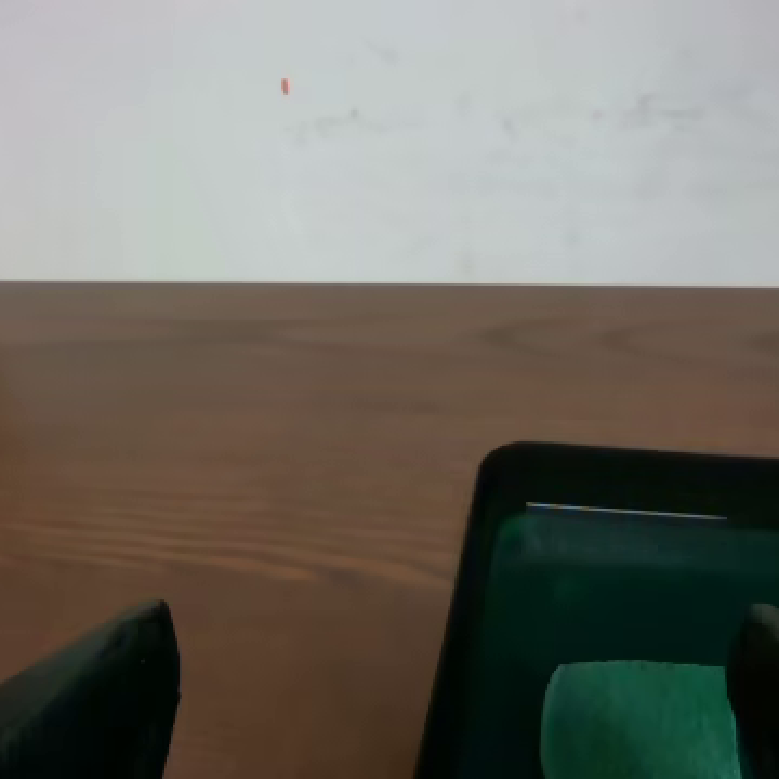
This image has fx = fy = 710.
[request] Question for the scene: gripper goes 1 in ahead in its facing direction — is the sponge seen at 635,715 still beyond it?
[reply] Yes
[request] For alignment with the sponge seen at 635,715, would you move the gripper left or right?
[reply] To reach the sponge seen at 635,715, the hand has to go right.
